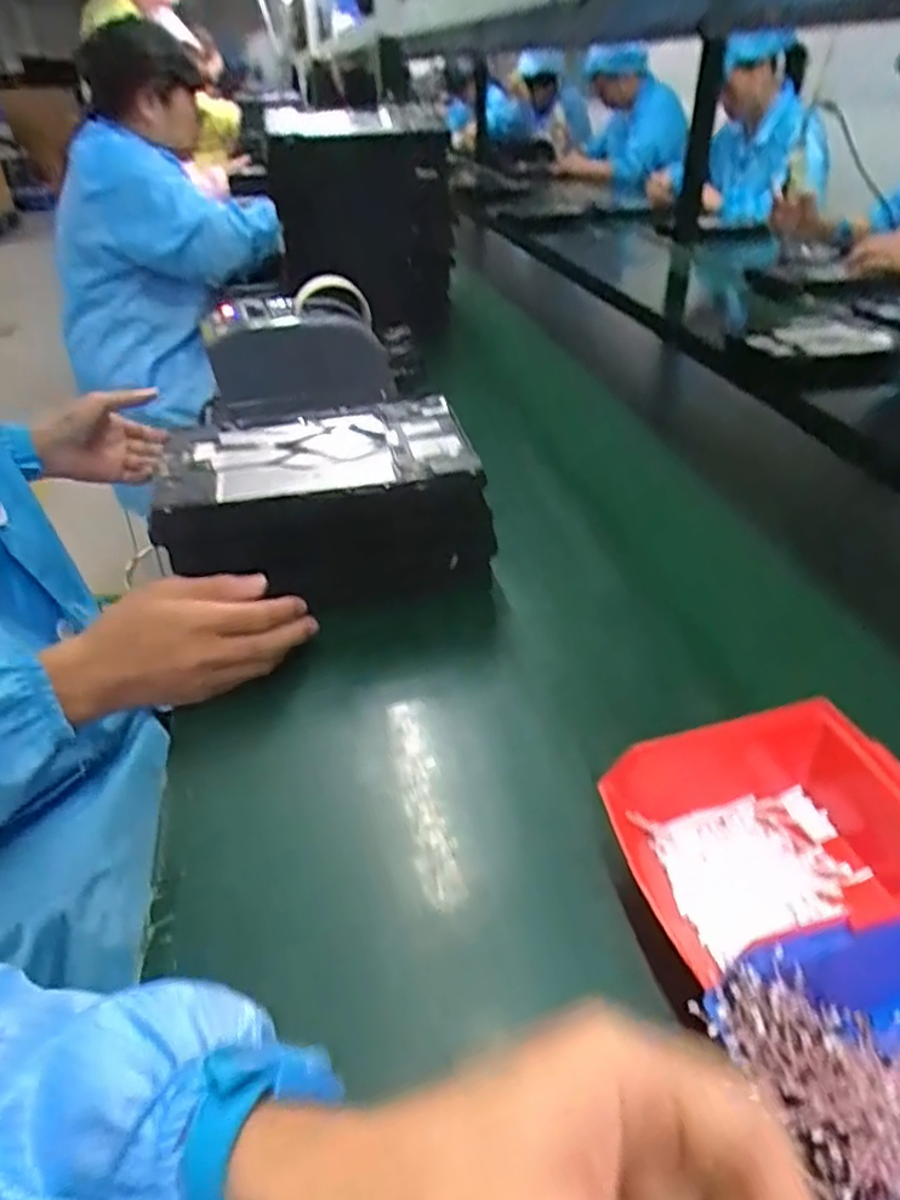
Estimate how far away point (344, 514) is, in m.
0.584
